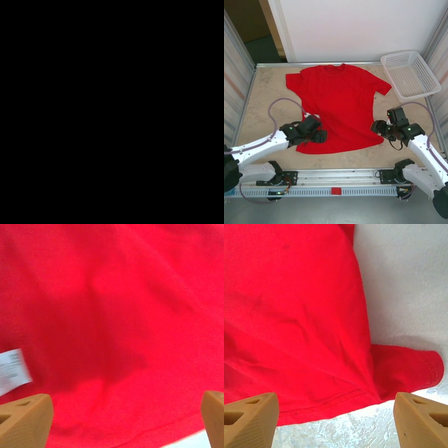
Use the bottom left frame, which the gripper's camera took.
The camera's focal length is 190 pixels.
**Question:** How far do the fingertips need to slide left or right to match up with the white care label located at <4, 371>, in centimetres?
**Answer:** left 9.5 centimetres

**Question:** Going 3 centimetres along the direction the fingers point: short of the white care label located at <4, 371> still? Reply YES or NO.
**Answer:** YES

